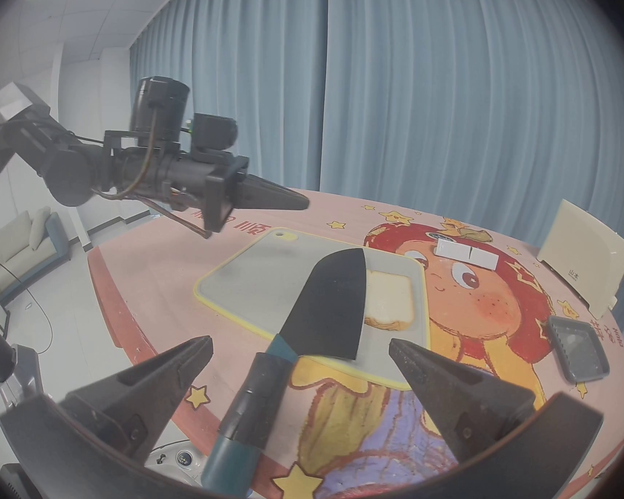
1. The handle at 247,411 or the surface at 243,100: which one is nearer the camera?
handle at 247,411
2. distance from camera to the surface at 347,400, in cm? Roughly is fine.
11
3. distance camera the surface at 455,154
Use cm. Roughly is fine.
72
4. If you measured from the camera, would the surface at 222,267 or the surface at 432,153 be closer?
surface at 222,267
